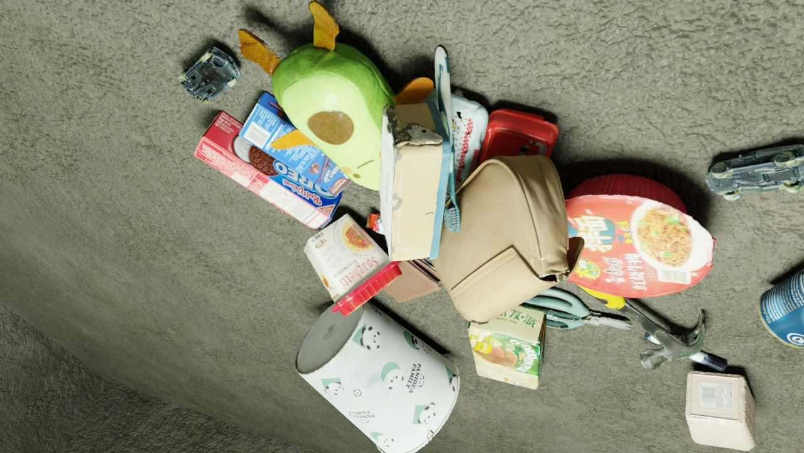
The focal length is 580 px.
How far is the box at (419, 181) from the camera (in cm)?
61.9
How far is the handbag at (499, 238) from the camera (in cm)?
63.0
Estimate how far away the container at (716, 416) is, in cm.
88.7
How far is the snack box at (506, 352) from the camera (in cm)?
98.1
